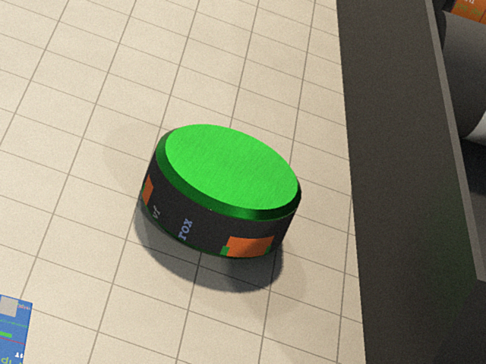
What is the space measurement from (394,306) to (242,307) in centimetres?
8.0

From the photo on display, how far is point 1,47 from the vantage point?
3.116 ft

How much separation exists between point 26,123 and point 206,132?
0.103m

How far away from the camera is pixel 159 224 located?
84.9cm

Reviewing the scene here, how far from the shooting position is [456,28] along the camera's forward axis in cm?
100.8

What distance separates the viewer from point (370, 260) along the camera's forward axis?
0.867 m

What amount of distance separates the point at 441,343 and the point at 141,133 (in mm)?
280

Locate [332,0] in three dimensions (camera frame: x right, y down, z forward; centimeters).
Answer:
(6.7, -13.5, 116.8)

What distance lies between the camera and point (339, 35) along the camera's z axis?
3.682 ft

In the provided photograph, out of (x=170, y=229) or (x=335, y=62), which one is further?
(x=335, y=62)

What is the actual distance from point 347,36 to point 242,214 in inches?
11.68

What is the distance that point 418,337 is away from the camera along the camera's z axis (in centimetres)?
74.6

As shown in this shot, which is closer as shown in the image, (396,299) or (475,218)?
(396,299)

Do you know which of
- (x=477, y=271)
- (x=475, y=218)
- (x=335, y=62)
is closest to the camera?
(x=477, y=271)

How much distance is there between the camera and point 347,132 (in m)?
1.010

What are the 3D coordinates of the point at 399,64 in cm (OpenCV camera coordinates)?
(9.3, -7.0, 93.4)

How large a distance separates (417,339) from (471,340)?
4.3cm

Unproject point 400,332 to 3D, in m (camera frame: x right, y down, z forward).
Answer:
(0.078, 0.074, 0.776)

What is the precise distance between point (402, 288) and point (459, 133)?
256 millimetres

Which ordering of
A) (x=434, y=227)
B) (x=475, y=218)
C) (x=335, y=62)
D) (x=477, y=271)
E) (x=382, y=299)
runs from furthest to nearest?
(x=335, y=62) → (x=475, y=218) → (x=382, y=299) → (x=434, y=227) → (x=477, y=271)

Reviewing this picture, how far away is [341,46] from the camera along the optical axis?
43.45 inches

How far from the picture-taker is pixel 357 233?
0.912m
